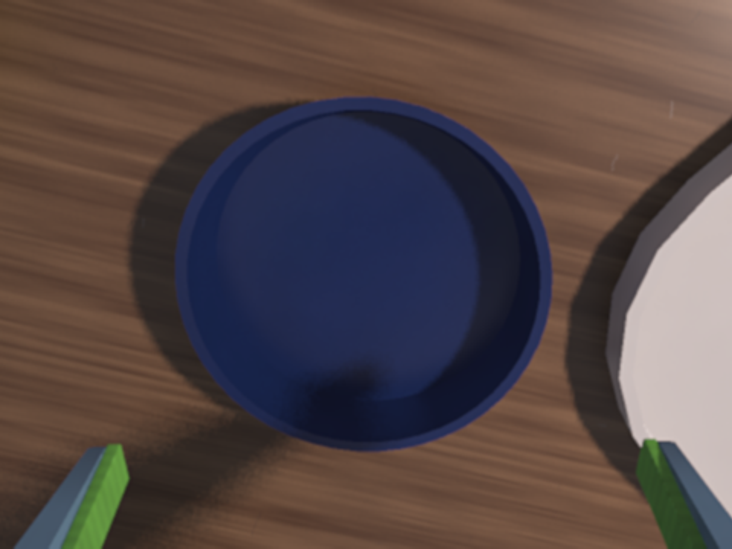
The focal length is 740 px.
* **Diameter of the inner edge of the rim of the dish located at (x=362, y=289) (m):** 0.087
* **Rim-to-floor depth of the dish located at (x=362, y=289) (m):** 0.018
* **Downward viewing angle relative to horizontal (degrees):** 70
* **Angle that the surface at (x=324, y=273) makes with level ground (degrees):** 0
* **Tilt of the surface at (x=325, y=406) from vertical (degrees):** 11
